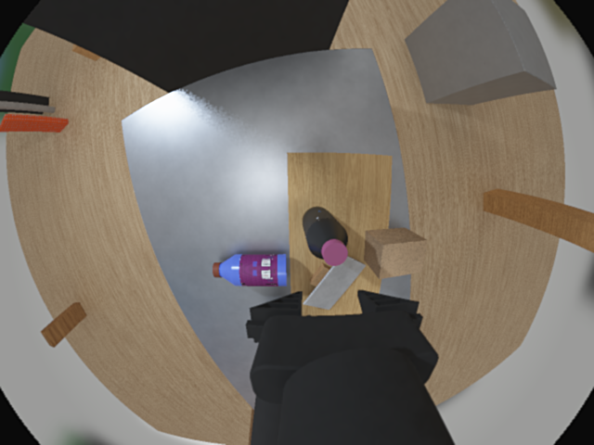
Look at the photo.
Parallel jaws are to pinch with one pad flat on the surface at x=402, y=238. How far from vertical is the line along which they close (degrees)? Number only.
89
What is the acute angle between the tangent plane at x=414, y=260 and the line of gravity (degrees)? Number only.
90
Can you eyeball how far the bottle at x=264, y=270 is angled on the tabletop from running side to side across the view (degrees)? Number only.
1
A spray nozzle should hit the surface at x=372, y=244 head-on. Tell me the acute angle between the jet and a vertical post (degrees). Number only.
90
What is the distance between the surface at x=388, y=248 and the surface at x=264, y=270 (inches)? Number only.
8.5
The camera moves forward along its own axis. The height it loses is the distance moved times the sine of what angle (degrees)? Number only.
75
